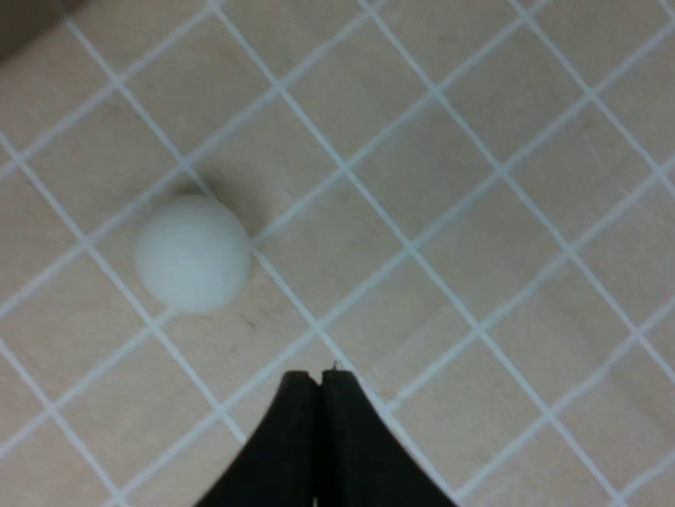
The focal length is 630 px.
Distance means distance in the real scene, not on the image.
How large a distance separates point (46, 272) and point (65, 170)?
39 millimetres

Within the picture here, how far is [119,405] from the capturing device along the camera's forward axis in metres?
0.230

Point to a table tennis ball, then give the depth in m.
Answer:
(193,254), 0.201 m

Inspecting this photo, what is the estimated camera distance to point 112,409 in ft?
0.754

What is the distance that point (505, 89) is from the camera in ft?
0.842

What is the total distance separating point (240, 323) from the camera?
23.7cm

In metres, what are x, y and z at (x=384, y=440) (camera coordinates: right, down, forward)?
(0.007, 0.026, 0.090)

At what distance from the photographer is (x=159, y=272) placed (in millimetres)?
203

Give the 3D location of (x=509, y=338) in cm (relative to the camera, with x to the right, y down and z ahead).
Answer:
(6.6, 3.2, 24.6)

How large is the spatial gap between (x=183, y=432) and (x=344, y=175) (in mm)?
114

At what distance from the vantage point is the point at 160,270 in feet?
0.665

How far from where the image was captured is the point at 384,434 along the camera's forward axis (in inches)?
3.61

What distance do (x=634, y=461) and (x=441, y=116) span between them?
15.0 cm

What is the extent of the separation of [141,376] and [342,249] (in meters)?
0.089

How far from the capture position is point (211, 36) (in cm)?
24.7
